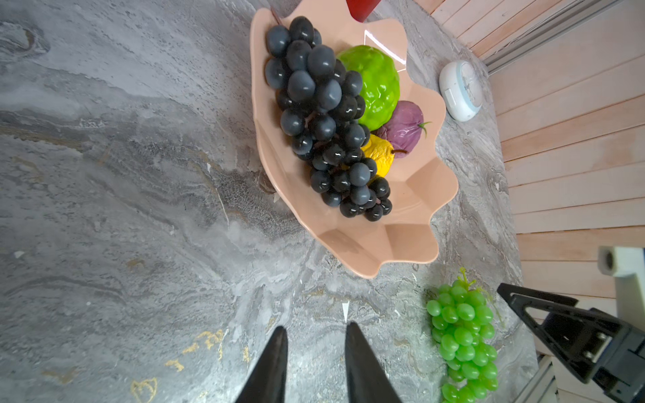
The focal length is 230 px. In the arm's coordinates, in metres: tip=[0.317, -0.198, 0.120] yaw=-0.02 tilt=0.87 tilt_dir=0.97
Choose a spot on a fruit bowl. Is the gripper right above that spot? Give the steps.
Fruit bowl: pixel (366, 244)
Going straight down, the gripper lands at: (241, 303)
Offset right in the image ≈ 0.101 m
Offset up in the image ≈ 0.045 m
Image right, in the arm's axes = (cos(yaw), sin(yaw)) = (cos(-0.02), sin(-0.02)) = (1.000, -0.020)
Image up, in the arm's axes = (-sin(yaw), cos(yaw)) = (0.020, 1.000)
Move = offset right · image right + offset up · image up = 0.101 · (1.000, -0.020) + 0.045 · (0.020, 1.000) = (0.102, 0.043) m
New position = tip + move = (0.317, -0.198) + (0.102, 0.043) = (0.419, -0.155) m
Distance to move = √(0.102² + 0.043²) = 0.111 m
Lined up (within 0.02 m)? 0.111 ≥ 0.02, so no
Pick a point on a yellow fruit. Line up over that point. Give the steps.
Yellow fruit: pixel (379, 150)
Going straight down, the gripper lands at: (241, 303)
Offset right in the image ≈ 0.105 m
Offset up in the image ≈ 0.127 m
Image right, in the arm's axes = (cos(yaw), sin(yaw)) = (cos(-0.02), sin(-0.02)) = (1.000, -0.020)
Image up, in the arm's axes = (-sin(yaw), cos(yaw)) = (0.020, 1.000)
Move = offset right · image right + offset up · image up = 0.105 · (1.000, -0.020) + 0.127 · (0.020, 1.000) = (0.108, 0.125) m
New position = tip + move = (0.317, -0.198) + (0.108, 0.125) = (0.425, -0.073) m
Distance to move = √(0.108² + 0.125²) = 0.165 m
Already lined up (within 0.02 m)? 0.165 ≥ 0.02, so no
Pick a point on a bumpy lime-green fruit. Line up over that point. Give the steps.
Bumpy lime-green fruit: pixel (363, 59)
Going straight down, the gripper lands at: (241, 303)
Offset right in the image ≈ 0.072 m
Offset up in the image ≈ 0.192 m
Image right, in the arm's axes = (cos(yaw), sin(yaw)) = (cos(-0.02), sin(-0.02)) = (1.000, -0.020)
Image up, in the arm's axes = (-sin(yaw), cos(yaw)) = (0.020, 1.000)
Move = offset right · image right + offset up · image up = 0.072 · (1.000, -0.020) + 0.192 · (0.020, 1.000) = (0.076, 0.191) m
New position = tip + move = (0.317, -0.198) + (0.076, 0.191) = (0.393, -0.007) m
Distance to move = √(0.076² + 0.191²) = 0.206 m
Already lined up (within 0.02 m)? 0.206 ≥ 0.02, so no
